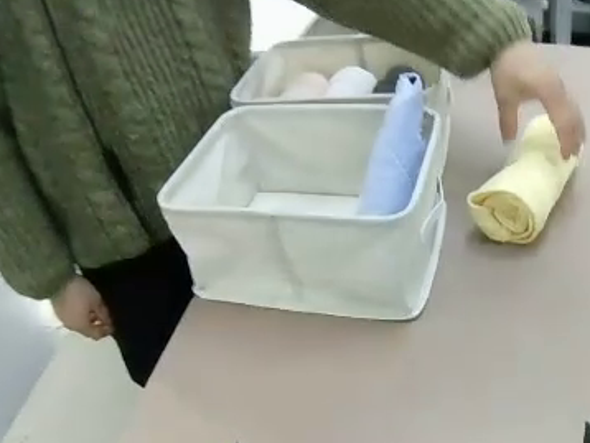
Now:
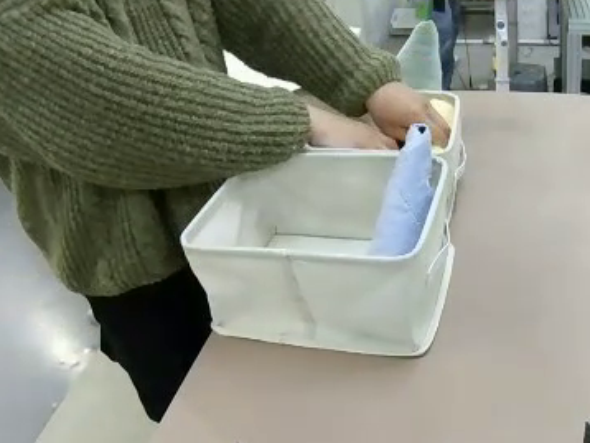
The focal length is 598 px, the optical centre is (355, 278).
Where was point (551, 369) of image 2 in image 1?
[549, 334]
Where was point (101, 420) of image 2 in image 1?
[87, 383]
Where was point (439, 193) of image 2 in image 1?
[431, 148]
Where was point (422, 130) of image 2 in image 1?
[413, 81]
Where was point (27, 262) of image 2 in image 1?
hidden
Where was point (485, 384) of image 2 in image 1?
[481, 350]
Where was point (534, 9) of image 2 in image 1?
out of view
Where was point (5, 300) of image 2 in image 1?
out of view
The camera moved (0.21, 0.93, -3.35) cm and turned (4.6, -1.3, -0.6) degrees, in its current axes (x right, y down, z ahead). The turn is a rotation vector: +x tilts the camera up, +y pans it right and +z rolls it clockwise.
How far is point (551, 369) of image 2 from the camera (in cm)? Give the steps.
In image 1: (549, 334)
Lens distortion: too large to triangulate
Depth by eye ≈ 62.9 cm
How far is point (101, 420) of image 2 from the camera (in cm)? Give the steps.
In image 1: (87, 383)
Lens distortion: too large to triangulate
Depth by eye ≈ 181.5 cm
